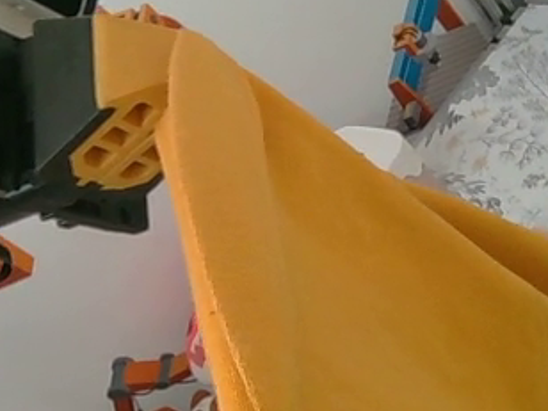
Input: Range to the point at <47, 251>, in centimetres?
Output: Close to 73.4 centimeters.
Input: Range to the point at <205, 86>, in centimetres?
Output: Close to 21.2 centimeters.
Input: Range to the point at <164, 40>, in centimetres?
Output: Close to 23.9 centimeters.
